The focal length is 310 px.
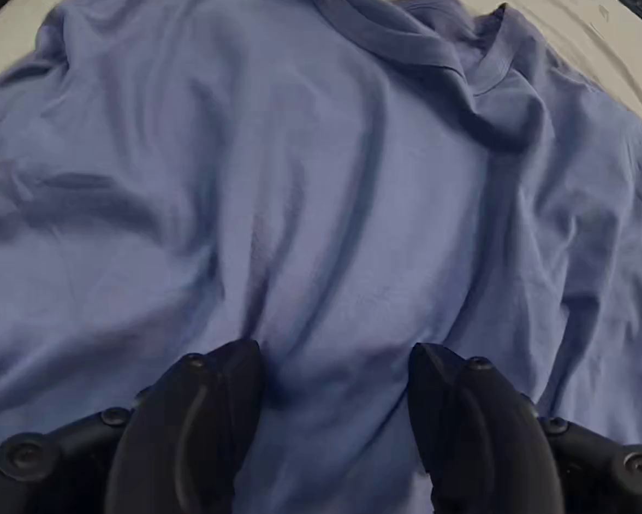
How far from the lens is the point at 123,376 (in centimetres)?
10.0

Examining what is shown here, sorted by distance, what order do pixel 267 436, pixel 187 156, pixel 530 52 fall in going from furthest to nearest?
pixel 530 52 → pixel 187 156 → pixel 267 436

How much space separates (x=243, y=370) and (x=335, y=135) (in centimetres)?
9.9

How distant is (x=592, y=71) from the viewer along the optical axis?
0.535 ft

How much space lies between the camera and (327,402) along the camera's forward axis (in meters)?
0.102

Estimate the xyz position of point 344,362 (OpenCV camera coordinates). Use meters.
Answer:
(0.008, 0.036, 0.102)

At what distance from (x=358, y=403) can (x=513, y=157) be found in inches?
5.25

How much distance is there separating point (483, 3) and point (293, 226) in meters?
0.256

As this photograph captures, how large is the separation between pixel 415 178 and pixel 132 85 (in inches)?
6.12

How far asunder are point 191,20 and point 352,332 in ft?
0.670

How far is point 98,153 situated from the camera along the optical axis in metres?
0.119

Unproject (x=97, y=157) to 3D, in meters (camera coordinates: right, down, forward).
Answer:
(-0.108, -0.044, 0.118)

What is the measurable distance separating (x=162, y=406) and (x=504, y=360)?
0.116 meters

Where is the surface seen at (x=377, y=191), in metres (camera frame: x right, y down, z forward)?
(0.022, -0.026, 0.119)

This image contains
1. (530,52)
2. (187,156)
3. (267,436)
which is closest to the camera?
(267,436)

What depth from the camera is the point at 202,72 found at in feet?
0.441

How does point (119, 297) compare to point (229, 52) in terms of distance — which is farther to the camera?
point (229, 52)

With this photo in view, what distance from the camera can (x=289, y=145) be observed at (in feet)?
0.406

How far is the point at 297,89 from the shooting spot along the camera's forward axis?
133 millimetres

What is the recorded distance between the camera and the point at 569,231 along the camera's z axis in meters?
0.117

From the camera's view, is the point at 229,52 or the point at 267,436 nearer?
the point at 267,436

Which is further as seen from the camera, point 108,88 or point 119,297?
point 108,88

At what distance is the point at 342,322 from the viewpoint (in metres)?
0.106
